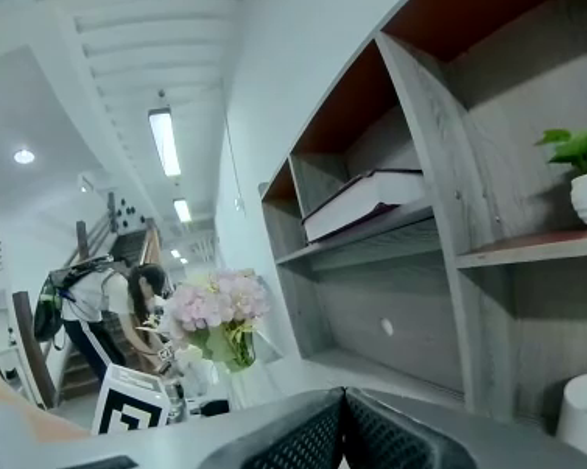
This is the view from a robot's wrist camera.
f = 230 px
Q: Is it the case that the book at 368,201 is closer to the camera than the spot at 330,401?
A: No.
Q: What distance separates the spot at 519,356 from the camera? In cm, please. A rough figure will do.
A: The camera is 21 centimetres from the spot at 519,356.
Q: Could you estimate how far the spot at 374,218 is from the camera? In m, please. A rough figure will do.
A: Its depth is about 0.28 metres.
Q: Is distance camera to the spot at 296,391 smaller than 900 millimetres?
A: Yes.
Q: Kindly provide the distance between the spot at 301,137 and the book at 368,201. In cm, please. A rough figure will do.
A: It's about 26 centimetres.
